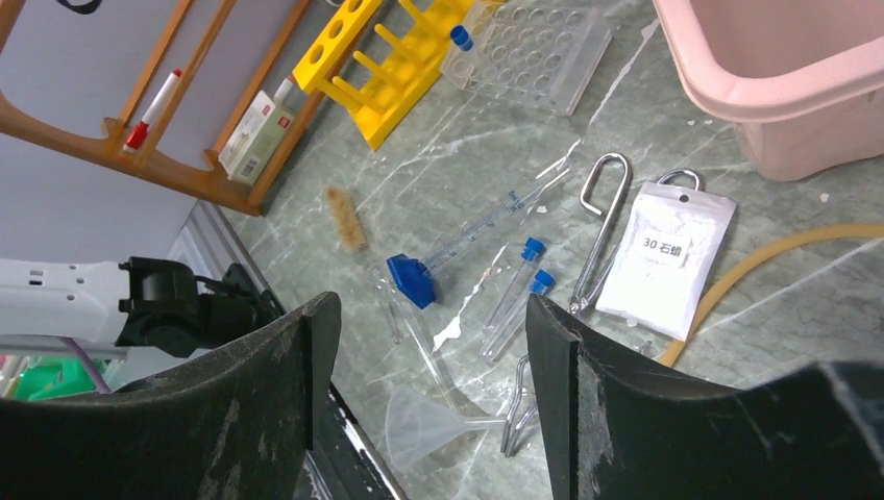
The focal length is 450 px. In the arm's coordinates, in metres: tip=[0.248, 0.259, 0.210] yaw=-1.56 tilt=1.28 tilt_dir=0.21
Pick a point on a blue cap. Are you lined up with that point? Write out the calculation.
Blue cap: at (413, 280)
Where the gripper would land, going straight down: (611, 360)
Error right in the image ≈ -0.142 m
Error up in the image ≈ 0.071 m
Image right, in the arm's axes = (cos(yaw), sin(yaw)) = (cos(-1.56), sin(-1.56)) = (0.011, -1.000)
Image up, in the arm's axes = (-sin(yaw), cos(yaw)) = (1.000, 0.011)
Move = error right · image right + error up · image up = -0.142 · (0.011, -1.000) + 0.071 · (1.000, 0.011) = (0.069, 0.143) m
Target = tip + move = (0.248, 0.259) + (0.069, 0.143) = (0.317, 0.402) m
Distance to move = √(0.069² + 0.143²) = 0.159 m
Lined up (within 0.02 m)? 0.159 ≥ 0.02, so no
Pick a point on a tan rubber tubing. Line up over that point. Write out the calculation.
Tan rubber tubing: at (839, 231)
Where the gripper would land, going straight down: (611, 360)
Error right in the image ≈ 0.136 m
Error up in the image ≈ 0.062 m
Image right, in the arm's axes = (cos(yaw), sin(yaw)) = (cos(-1.56), sin(-1.56)) = (0.011, -1.000)
Image up, in the arm's axes = (-sin(yaw), cos(yaw)) = (1.000, 0.011)
Move = error right · image right + error up · image up = 0.136 · (0.011, -1.000) + 0.062 · (1.000, 0.011) = (0.063, -0.135) m
Target = tip + move = (0.248, 0.259) + (0.063, -0.135) = (0.311, 0.124) m
Distance to move = √(0.063² + (-0.135)²) = 0.149 m
Lined up already (within 0.02 m)? 0.149 ≥ 0.02, so no
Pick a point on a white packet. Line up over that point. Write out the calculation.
White packet: at (680, 216)
Where the gripper would land, going straight down: (611, 360)
Error right in the image ≈ 0.059 m
Error up in the image ≈ 0.087 m
Image right, in the arm's axes = (cos(yaw), sin(yaw)) = (cos(-1.56), sin(-1.56)) = (0.011, -1.000)
Image up, in the arm's axes = (-sin(yaw), cos(yaw)) = (1.000, 0.011)
Move = error right · image right + error up · image up = 0.059 · (0.011, -1.000) + 0.087 · (1.000, 0.011) = (0.088, -0.058) m
Target = tip + move = (0.248, 0.259) + (0.088, -0.058) = (0.336, 0.201) m
Distance to move = √(0.088² + (-0.058)²) = 0.105 m
Lined up already (within 0.02 m)? 0.105 ≥ 0.02, so no
